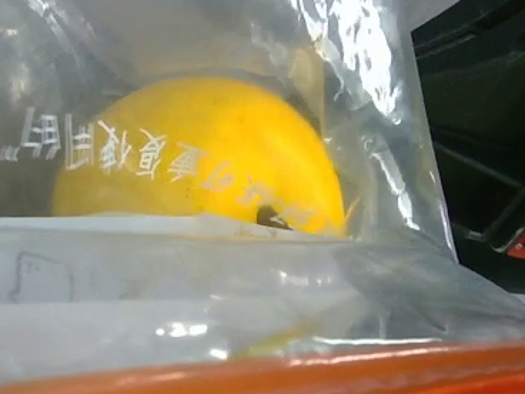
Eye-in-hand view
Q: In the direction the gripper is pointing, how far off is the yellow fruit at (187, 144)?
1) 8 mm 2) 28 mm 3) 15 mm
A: 2
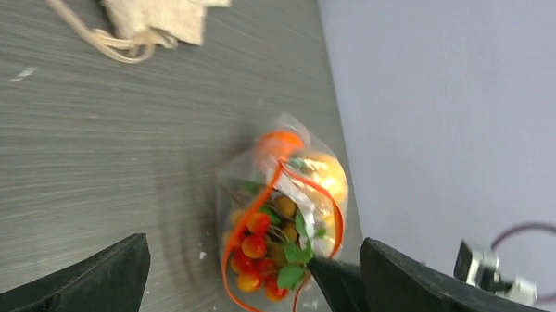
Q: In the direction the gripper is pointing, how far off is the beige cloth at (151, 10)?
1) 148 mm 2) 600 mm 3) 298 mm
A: 3
